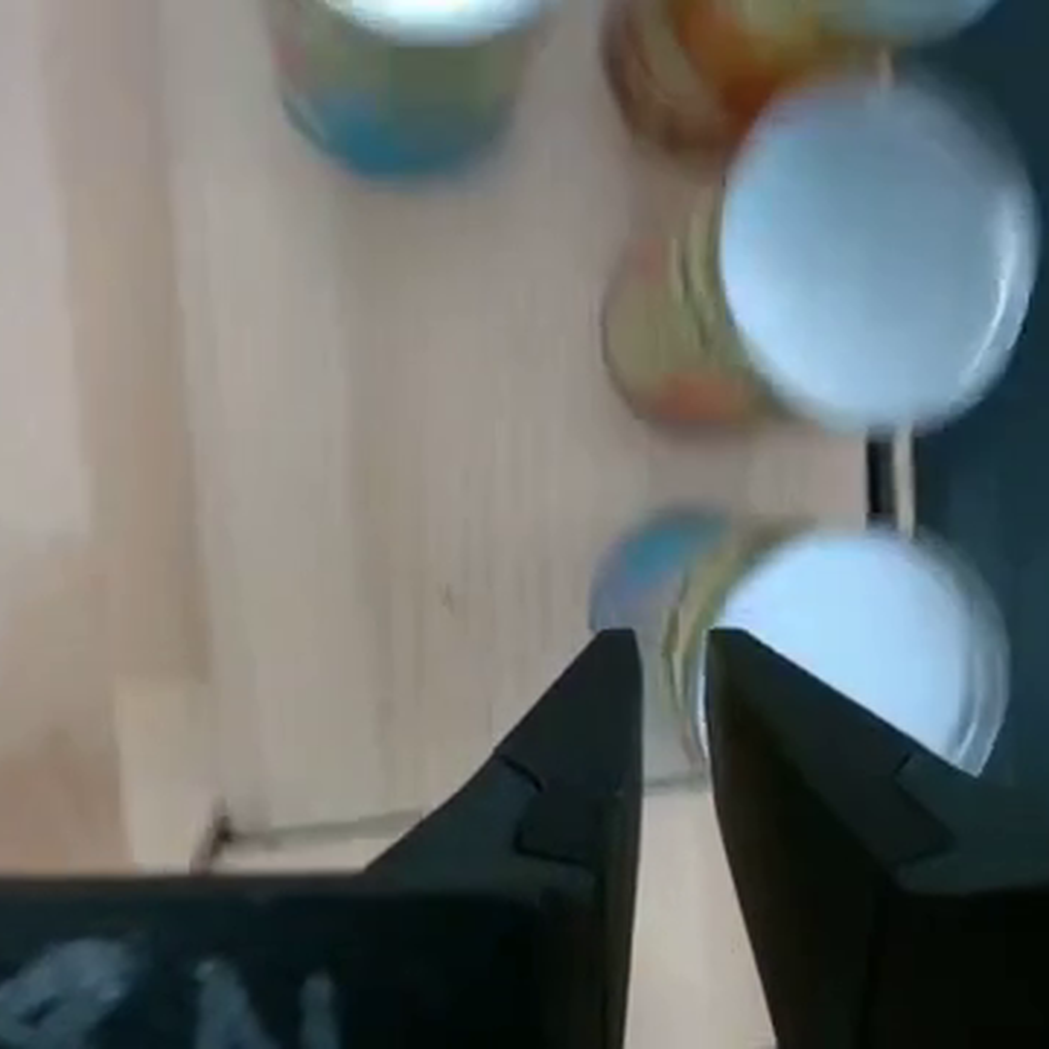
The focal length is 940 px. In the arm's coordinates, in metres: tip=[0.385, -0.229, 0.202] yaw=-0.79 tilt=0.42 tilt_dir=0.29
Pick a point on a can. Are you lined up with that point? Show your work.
Can: at (823, 304)
Spot straight below the gripper: (508, 589)
Gap right in the picture: about 0.049 m
Gap up in the picture: about 0.062 m
Picture right, in the arm's axes = (cos(yaw), sin(yaw)) = (cos(-0.79), sin(-0.79)) = (0.704, -0.710)
Picture up, in the arm's axes = (-sin(yaw), cos(yaw)) = (0.710, 0.704)
Move = gap right * picture right + gap up * picture up = 0.049 * (0.704, -0.710) + 0.062 * (0.710, 0.704) = (0.079, 0.009) m
Goal = tip + move = (0.385, -0.229) + (0.079, 0.009) = (0.464, -0.220) m
Distance to move = sqrt(0.079^2 + 0.009^2) = 0.080 m
Lined up (within 0.02 m)? 0.080 >= 0.02, so no
